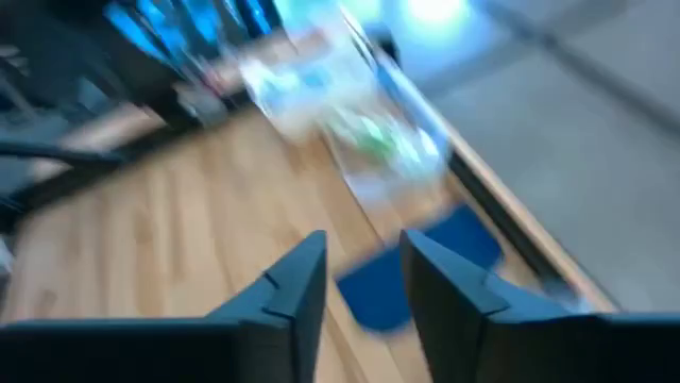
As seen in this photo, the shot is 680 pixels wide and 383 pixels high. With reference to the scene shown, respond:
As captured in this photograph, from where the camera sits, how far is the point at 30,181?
2.272 feet

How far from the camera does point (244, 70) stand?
708 mm

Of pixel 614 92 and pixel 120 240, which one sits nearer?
pixel 120 240

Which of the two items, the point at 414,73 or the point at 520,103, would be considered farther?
the point at 414,73

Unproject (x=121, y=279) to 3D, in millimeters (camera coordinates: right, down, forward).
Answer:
(-330, 138, 524)

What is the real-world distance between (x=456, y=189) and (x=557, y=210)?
999 mm

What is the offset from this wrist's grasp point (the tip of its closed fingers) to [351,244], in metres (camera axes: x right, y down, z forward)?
(0.007, 0.055, 0.353)

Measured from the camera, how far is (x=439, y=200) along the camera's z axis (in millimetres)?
463

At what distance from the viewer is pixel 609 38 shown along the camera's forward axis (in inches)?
63.57

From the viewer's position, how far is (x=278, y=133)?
58.3cm

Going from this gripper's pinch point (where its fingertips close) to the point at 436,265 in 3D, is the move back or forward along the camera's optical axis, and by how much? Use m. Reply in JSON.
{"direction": "back", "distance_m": 0.028}

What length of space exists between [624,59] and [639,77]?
0.411ft

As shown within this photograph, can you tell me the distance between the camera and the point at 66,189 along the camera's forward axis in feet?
2.148

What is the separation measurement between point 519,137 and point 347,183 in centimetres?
120.7

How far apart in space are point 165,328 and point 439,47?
2.083 m

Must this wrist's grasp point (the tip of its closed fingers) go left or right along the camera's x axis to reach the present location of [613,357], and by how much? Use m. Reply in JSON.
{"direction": "right", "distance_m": 0.019}

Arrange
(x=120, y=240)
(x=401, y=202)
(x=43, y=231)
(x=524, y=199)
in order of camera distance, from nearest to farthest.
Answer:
1. (x=401, y=202)
2. (x=120, y=240)
3. (x=43, y=231)
4. (x=524, y=199)

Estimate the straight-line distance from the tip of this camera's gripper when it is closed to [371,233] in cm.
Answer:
35.7

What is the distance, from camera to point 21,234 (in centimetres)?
64.0

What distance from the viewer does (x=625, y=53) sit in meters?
1.546

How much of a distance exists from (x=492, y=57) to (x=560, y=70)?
0.314m

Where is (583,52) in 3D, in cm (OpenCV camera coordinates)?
(115.4, -63.6, 161.0)

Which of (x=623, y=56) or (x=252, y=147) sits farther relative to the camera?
(x=623, y=56)

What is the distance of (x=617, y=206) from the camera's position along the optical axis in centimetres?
119.1

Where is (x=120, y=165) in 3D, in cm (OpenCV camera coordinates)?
(-41.3, -4.3, 65.4)

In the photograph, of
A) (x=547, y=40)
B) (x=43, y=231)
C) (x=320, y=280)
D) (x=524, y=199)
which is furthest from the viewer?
(x=547, y=40)

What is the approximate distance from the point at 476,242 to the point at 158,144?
22.91 inches
